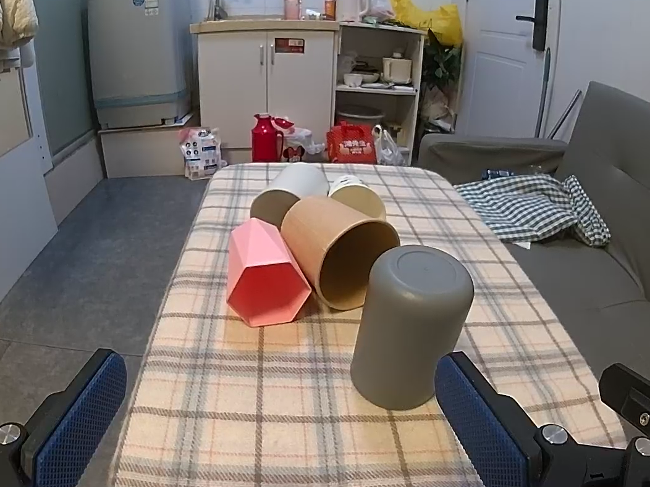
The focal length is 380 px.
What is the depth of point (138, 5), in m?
1.498
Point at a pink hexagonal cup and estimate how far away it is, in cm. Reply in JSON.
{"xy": [262, 278], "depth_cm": 30.0}
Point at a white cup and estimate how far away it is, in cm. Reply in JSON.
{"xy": [287, 194], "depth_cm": 39.7}
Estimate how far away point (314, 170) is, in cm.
45.9
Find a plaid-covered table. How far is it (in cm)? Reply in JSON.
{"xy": [293, 441], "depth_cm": 22.8}
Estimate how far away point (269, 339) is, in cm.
31.1
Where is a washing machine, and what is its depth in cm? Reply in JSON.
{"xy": [139, 52], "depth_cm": 164.2}
